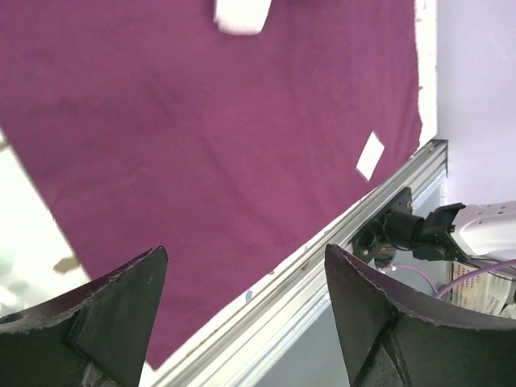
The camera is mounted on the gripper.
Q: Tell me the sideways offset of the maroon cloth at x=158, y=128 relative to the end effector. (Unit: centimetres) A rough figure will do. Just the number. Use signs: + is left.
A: 8
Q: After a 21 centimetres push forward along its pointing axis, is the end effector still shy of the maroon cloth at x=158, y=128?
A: no
